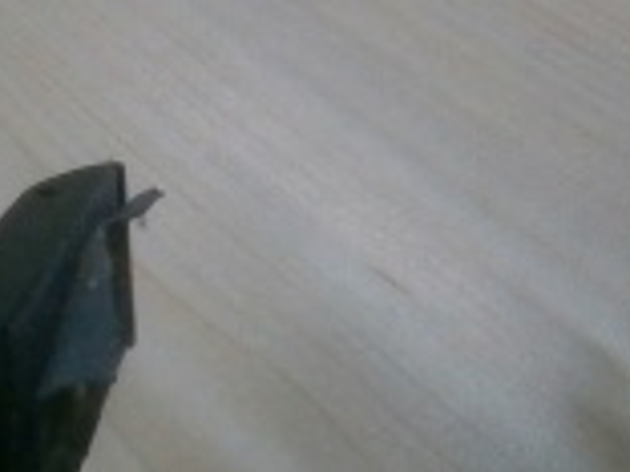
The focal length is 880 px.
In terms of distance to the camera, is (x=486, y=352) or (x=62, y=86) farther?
(x=62, y=86)

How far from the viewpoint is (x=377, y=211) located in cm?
13.8

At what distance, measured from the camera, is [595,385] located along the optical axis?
0.124 meters

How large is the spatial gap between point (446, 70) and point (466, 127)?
0.038 feet

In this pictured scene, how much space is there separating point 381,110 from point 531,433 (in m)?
0.056

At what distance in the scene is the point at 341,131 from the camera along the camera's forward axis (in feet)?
0.475

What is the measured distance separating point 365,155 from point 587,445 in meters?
0.055

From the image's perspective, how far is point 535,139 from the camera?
140 mm

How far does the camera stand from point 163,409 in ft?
0.425

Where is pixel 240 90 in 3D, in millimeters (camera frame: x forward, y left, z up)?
(150, 13, 25)

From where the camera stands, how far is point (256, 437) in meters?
0.126

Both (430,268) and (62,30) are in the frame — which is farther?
(62,30)

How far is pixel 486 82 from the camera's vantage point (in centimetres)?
14.5

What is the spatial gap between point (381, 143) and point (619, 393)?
0.052 meters

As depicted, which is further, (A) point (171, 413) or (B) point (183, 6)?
(B) point (183, 6)

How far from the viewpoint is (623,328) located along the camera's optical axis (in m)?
0.127

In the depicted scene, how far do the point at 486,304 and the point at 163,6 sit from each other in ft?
0.263

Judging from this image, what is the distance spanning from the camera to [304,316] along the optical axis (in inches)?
5.23

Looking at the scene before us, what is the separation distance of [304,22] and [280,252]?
44mm

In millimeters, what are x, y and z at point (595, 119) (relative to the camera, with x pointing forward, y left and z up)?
(140, -45, 19)

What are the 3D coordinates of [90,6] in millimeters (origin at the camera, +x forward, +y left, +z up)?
(162, 42, 43)
